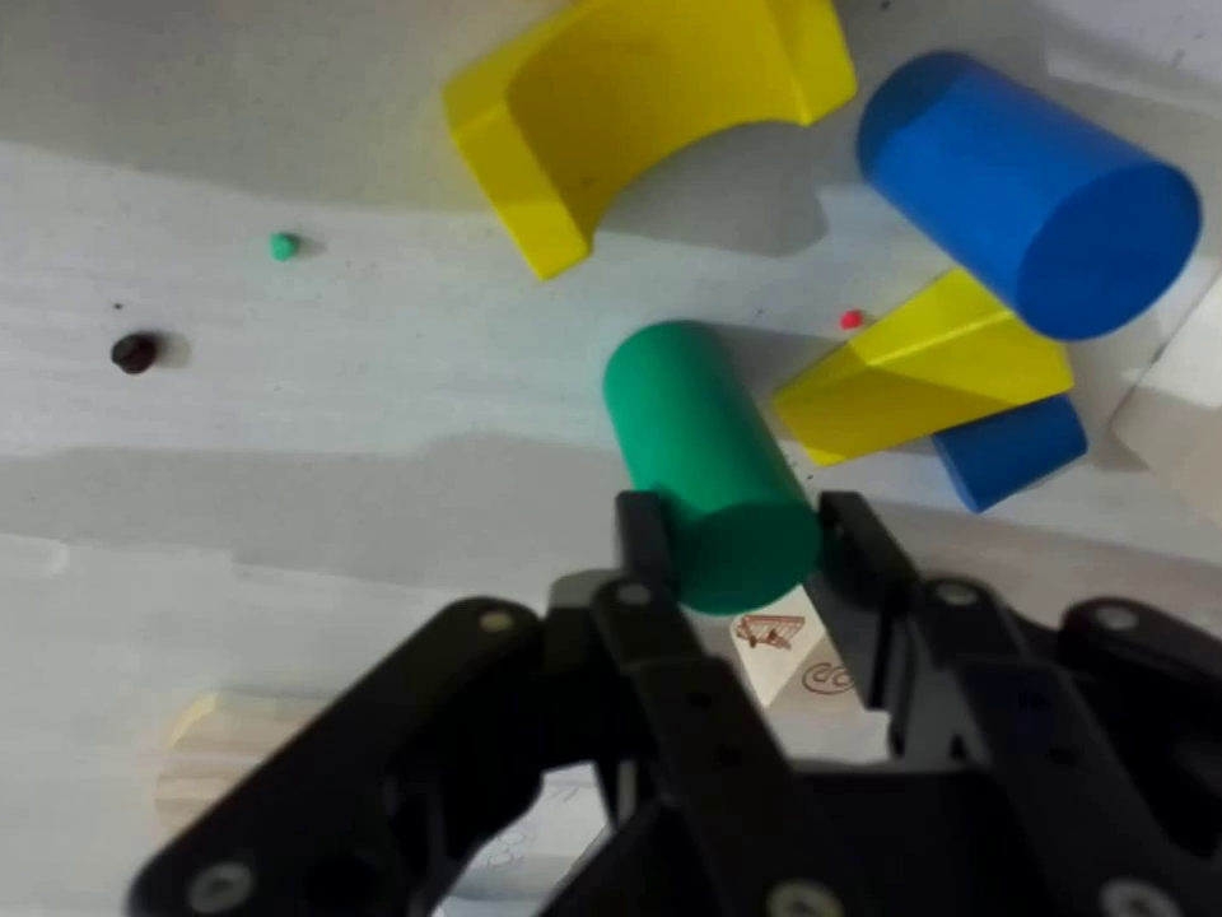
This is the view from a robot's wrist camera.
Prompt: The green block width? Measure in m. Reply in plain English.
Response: The real width of the green block is roughly 0.025 metres.

